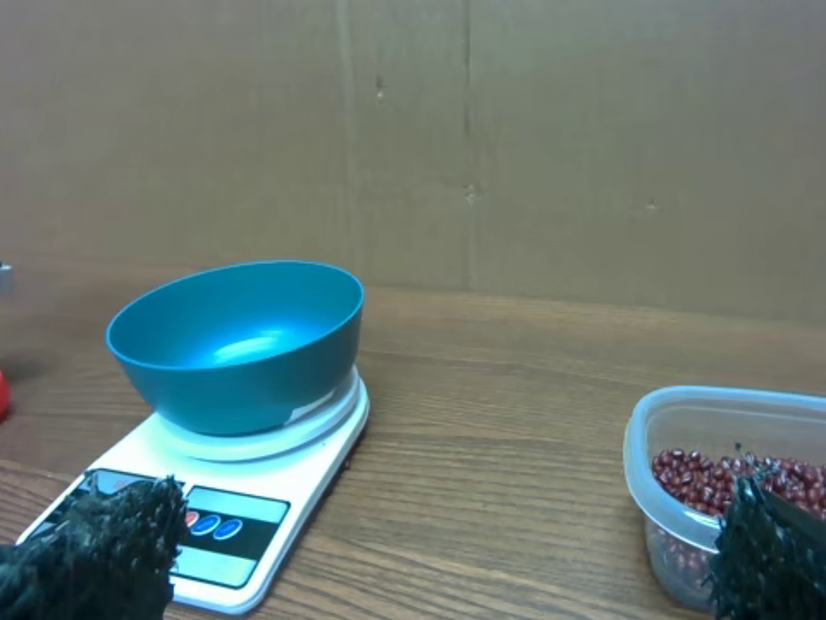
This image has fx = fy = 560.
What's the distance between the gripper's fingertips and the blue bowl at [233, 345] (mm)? 398 mm
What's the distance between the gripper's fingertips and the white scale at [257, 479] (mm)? 284 mm
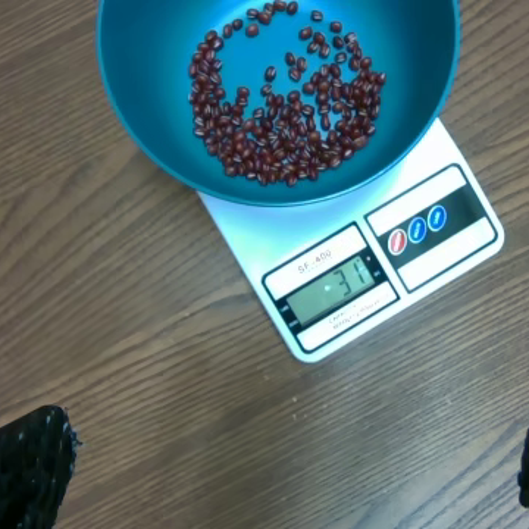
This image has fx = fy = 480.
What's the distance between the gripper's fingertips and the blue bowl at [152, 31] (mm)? 234 mm
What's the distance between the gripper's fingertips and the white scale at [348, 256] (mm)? 202 mm
